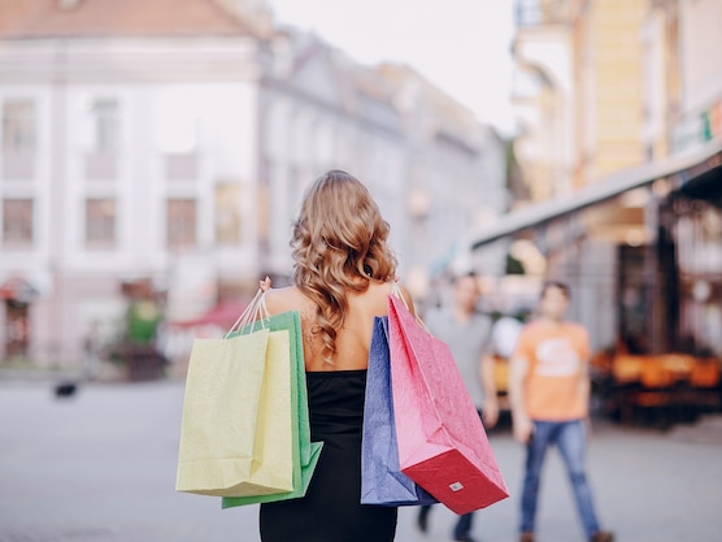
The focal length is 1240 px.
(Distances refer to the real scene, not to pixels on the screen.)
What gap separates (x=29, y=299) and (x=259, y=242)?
7.72 m

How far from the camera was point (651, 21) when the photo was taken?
21104mm

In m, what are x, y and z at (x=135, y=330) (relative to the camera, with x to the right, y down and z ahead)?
(-5.89, 1.56, 32.47)

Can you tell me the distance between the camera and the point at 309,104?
46053mm

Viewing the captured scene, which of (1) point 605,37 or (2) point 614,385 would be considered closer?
(2) point 614,385

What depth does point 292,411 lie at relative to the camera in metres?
3.24

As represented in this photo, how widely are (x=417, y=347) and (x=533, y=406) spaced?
15.6 feet

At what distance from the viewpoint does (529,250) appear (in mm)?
46471

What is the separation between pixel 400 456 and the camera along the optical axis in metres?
3.11

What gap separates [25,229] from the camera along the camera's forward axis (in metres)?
41.7

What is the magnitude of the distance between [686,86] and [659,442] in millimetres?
5560

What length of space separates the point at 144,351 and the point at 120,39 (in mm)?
14008

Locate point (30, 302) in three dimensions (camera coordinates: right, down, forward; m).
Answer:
(-10.88, 1.03, 40.88)

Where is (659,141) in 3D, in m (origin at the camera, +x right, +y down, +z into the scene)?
(4.88, -2.13, 20.39)

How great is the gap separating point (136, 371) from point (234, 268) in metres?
9.10

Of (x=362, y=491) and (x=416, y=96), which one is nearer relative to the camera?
(x=362, y=491)

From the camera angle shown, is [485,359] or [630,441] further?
[630,441]

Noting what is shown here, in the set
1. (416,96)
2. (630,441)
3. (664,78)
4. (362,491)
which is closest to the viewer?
(362,491)

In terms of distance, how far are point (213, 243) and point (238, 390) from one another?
122 ft

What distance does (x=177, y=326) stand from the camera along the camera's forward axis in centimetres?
3513

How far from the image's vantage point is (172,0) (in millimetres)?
42685

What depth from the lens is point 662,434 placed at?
52.2 feet

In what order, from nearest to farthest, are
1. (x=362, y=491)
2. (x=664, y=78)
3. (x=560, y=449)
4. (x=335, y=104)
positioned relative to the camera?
1. (x=362, y=491)
2. (x=560, y=449)
3. (x=664, y=78)
4. (x=335, y=104)
